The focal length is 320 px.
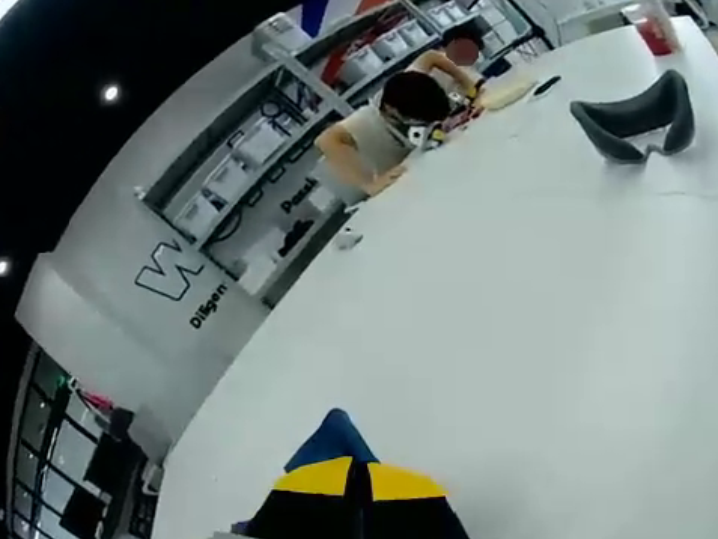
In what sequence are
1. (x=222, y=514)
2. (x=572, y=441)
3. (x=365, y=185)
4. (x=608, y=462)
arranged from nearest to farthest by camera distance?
1. (x=608, y=462)
2. (x=572, y=441)
3. (x=222, y=514)
4. (x=365, y=185)

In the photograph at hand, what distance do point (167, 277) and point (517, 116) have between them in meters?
2.668

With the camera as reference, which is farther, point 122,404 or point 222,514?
point 122,404

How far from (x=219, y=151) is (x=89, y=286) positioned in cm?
165.2

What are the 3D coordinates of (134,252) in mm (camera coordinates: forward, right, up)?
(2239, -1912, 223)

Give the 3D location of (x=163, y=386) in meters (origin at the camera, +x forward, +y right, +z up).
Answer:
(2.122, -1.618, -0.902)

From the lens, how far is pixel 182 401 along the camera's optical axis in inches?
85.94

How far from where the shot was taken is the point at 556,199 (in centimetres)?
34.1

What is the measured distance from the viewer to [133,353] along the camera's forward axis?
2.031 m

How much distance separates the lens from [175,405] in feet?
7.042

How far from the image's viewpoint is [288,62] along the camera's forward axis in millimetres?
2022

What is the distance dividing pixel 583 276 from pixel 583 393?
11.5 centimetres

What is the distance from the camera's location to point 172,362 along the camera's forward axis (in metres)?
2.269

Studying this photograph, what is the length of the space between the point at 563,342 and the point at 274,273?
1.970 m

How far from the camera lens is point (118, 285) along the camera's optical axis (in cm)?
216.7

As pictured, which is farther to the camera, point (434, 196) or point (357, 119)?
point (357, 119)

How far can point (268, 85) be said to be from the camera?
2306 mm

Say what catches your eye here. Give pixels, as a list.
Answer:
- blue cuff (331, 437)
